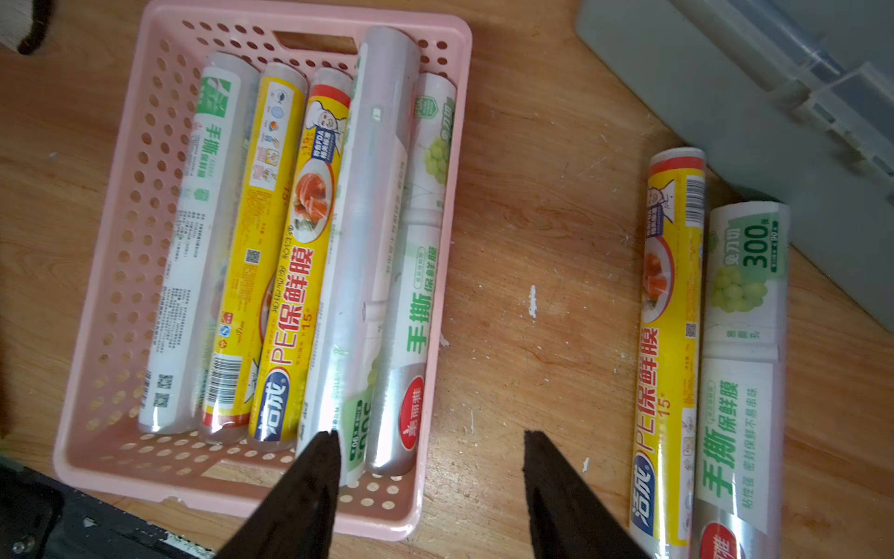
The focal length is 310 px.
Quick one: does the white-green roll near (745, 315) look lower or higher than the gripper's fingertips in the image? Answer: The white-green roll near (745, 315) is higher in the image.
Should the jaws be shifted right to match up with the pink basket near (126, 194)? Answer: nope
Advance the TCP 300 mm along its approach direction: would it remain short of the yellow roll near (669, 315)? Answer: nope
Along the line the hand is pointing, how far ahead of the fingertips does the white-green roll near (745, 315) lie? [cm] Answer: I'd say 14.2 cm.
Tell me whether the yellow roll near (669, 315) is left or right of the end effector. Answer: I'd say right.
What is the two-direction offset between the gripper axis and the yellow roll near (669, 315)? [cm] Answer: Aligning the claw with the yellow roll near (669, 315) in gripper coordinates takes 18.4 cm right and 5.1 cm down.
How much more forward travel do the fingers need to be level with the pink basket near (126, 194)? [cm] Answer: 17.8 cm from the fingertips.
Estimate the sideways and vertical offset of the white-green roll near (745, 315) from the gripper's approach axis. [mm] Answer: In the end effector's frame, pointing the fingers straight at the white-green roll near (745, 315) calls for a shift of 236 mm right and 46 mm down.
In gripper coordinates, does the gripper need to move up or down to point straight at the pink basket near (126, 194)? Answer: In the gripper's frame, pointing straight at the pink basket near (126, 194) requires the gripper to move up.
